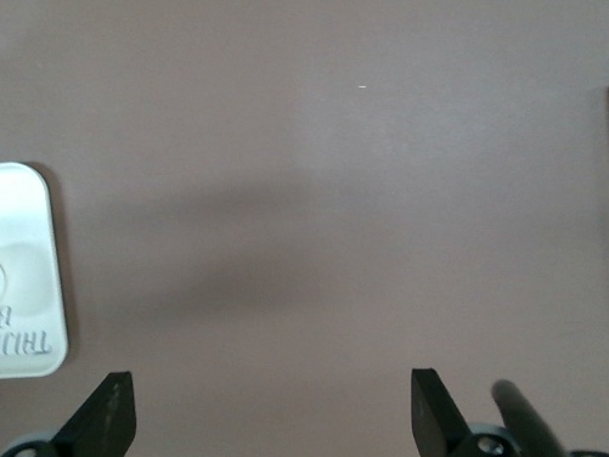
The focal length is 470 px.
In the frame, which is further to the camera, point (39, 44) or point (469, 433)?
point (39, 44)

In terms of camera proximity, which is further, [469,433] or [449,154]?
[449,154]

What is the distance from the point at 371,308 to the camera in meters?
0.470

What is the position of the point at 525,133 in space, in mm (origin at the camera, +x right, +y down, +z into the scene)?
(209, -90, 438)

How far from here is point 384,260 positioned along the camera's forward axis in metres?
0.463

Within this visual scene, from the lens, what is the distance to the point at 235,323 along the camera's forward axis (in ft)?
1.578

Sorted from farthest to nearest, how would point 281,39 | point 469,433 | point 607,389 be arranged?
point 607,389
point 281,39
point 469,433

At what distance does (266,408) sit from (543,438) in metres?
0.420

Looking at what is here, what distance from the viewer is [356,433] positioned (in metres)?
0.490

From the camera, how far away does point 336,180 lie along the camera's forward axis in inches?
17.91

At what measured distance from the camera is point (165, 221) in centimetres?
47.0

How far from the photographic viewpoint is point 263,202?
46.2cm

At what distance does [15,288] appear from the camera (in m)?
0.486

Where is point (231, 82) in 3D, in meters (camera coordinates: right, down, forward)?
(-0.070, -0.142, 0.447)

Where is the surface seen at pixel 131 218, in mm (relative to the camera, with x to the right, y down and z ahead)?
(-174, -11, 472)

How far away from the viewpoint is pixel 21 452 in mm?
106

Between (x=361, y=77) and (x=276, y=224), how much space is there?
16.3cm

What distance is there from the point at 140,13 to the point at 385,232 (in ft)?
1.045

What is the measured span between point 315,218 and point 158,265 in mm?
166

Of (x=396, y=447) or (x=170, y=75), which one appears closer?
(x=170, y=75)

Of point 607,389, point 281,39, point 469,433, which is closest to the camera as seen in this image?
point 469,433

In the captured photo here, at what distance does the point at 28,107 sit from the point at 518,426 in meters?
0.506

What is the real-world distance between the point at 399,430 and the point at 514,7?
42.6 centimetres
